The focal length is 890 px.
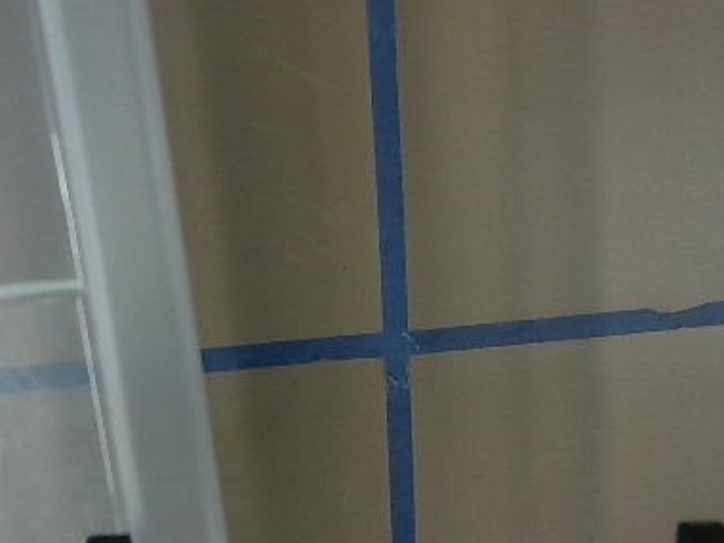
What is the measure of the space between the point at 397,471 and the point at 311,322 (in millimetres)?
74

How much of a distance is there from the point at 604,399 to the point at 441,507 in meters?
0.081

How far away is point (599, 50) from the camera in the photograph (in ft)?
1.070

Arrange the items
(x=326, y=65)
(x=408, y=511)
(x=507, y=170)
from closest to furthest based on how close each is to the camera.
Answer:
(x=326, y=65), (x=507, y=170), (x=408, y=511)

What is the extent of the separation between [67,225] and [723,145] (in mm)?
249

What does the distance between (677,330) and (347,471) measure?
0.475 ft

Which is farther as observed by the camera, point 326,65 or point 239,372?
point 239,372

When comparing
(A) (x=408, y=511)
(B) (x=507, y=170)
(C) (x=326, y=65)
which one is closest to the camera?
(C) (x=326, y=65)

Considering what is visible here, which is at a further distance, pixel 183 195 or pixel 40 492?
pixel 40 492

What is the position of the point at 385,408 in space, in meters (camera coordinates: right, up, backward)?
(0.009, -0.054, -0.355)

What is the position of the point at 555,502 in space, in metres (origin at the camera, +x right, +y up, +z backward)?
(0.081, -0.096, -0.379)

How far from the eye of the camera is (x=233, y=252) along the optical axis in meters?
0.328

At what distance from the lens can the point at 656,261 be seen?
354mm

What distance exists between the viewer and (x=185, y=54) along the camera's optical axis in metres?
0.306

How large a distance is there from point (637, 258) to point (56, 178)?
22.3 cm

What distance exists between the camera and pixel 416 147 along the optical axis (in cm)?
32.7

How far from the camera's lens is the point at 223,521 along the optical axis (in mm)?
359

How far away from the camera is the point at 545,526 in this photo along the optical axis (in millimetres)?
381

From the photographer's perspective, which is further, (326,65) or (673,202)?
(673,202)

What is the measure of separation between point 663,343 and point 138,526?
223 millimetres

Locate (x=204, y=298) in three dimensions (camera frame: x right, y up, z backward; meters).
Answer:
(-0.059, -0.010, -0.332)

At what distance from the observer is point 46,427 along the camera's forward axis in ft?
1.105

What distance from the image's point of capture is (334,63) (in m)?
0.314
